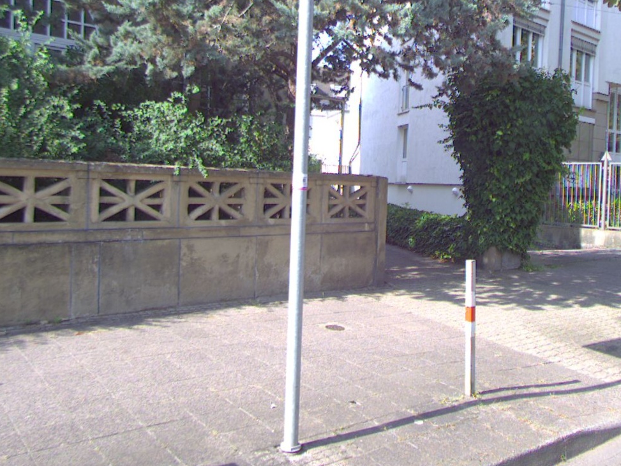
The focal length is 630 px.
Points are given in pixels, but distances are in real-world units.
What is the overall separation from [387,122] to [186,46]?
23.8m

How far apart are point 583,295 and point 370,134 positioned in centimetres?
2462

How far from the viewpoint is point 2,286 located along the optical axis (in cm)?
547

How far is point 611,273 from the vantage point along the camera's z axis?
33.1ft

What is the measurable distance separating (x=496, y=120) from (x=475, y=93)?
0.54 metres

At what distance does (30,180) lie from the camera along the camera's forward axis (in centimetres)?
620

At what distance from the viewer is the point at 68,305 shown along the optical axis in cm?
582

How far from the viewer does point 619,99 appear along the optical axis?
85.1 ft

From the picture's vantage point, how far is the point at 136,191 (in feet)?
20.3

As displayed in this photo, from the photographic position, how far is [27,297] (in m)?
5.61

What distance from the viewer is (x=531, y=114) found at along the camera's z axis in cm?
932

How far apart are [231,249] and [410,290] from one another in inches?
98.6

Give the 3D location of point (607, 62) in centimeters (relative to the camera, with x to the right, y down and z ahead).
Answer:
(1153, -633, 2363)

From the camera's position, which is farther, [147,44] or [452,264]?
[452,264]

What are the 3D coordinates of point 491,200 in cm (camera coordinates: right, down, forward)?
(280, -49, 965)

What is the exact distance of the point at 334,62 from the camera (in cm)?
926

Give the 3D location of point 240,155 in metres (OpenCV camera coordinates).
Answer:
(-0.80, -0.87, 7.41)

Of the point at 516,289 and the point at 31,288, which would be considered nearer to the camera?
the point at 31,288

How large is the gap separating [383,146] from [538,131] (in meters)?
20.7

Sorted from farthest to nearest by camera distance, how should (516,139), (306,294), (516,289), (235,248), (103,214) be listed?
1. (516,139)
2. (516,289)
3. (306,294)
4. (235,248)
5. (103,214)

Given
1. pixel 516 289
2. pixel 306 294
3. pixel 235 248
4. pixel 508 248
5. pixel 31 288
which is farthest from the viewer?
pixel 508 248

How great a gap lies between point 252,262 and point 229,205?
2.33ft

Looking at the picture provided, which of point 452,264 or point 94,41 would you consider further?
point 452,264
